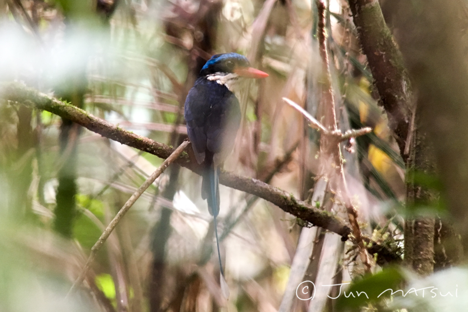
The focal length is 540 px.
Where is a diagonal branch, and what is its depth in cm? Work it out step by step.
Location: (123, 212)
Endpoints: (66, 295), (186, 140)
Size in the image = sqrt((186 - 66)^2 + (295 - 140)^2) = 196 px
Physical size: about 21.7 cm
Depth = focal length * physical size / size in the image = 540 * 21.7 / 196 = 59.8 cm
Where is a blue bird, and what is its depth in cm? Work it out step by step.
Location: (216, 120)
Endpoints: (221, 55), (221, 283)
Size in the image = 283 - 55 = 228 px
Physical size: about 32.8 cm
Depth = focal length * physical size / size in the image = 540 * 32.8 / 228 = 77.7 cm
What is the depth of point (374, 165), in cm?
71.9
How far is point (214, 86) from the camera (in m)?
0.817
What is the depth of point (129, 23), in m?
0.858
